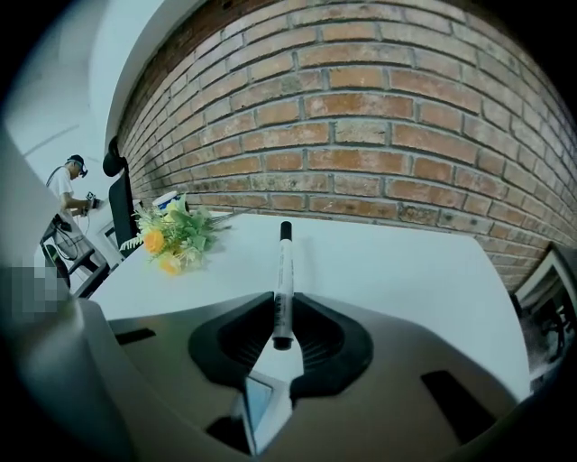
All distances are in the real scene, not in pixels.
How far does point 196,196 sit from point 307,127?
0.554 meters

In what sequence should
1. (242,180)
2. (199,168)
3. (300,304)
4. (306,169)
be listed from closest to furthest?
(300,304) < (306,169) < (242,180) < (199,168)

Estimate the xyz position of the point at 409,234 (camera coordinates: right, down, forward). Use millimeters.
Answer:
(223, 12, 197)

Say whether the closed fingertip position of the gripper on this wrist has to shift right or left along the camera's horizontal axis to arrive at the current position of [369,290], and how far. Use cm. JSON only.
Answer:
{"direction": "right", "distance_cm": 10.5}

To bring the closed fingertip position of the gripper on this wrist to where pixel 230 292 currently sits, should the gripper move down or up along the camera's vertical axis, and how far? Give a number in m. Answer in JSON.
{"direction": "down", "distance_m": 0.033}

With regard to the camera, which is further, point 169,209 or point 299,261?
point 169,209

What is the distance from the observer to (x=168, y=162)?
516 millimetres

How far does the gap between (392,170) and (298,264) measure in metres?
0.292

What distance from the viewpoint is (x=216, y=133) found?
13.84 inches

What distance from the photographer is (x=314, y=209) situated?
1.267ft

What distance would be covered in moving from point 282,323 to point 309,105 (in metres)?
0.375

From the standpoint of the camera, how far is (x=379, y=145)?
0.233 m

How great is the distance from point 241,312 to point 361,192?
347 millimetres

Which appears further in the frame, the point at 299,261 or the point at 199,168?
the point at 199,168

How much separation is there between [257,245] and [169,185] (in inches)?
30.43

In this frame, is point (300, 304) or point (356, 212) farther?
point (356, 212)

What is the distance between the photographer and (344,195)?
32.9cm

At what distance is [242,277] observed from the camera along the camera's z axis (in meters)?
0.180

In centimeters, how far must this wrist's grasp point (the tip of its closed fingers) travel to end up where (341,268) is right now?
10.3

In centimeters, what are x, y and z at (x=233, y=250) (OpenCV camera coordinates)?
(-9.1, 4.0, 22.8)

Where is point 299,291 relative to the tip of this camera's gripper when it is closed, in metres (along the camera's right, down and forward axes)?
(0.023, 0.024, 0.047)

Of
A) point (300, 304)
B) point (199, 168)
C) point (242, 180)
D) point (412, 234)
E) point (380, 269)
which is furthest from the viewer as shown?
point (199, 168)

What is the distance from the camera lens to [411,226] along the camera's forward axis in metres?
0.295

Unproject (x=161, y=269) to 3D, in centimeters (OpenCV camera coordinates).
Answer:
(-24.0, 8.1, 20.4)

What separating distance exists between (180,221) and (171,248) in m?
0.048

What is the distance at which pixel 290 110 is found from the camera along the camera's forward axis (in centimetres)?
25.6

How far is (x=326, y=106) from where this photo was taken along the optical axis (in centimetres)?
22.6
